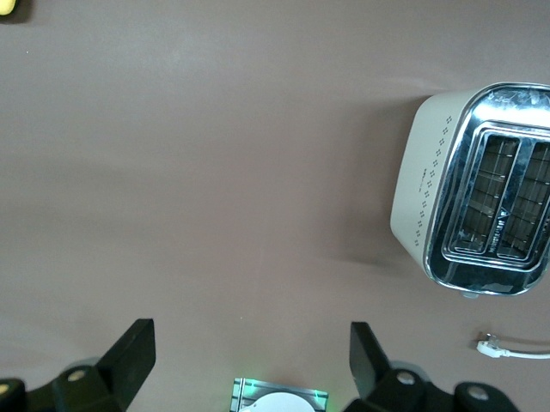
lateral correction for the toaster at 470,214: Right: 25.8 cm
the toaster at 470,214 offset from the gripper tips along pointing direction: 25.6 cm
